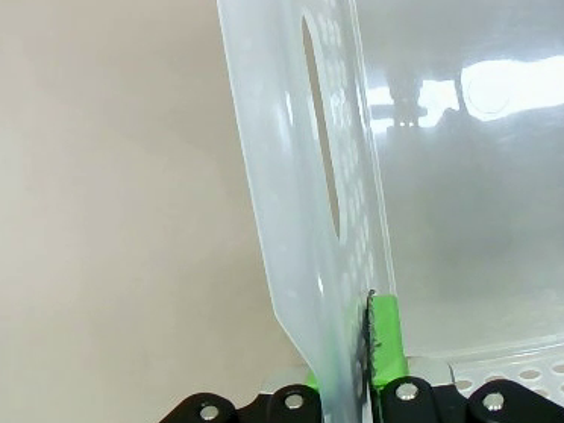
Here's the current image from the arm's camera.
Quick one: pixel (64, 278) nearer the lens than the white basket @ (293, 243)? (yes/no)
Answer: No.
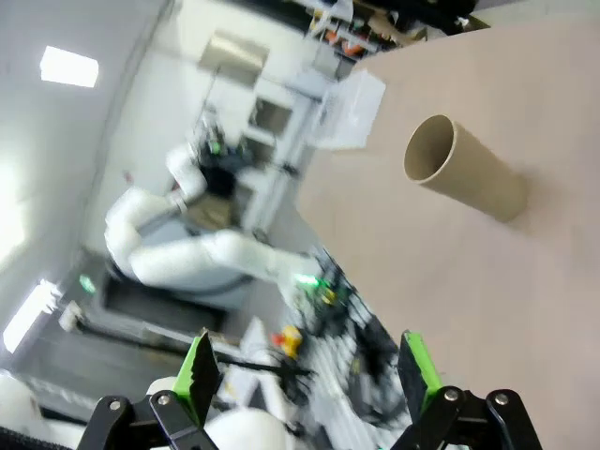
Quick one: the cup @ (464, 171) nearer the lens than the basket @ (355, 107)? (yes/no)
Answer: Yes.
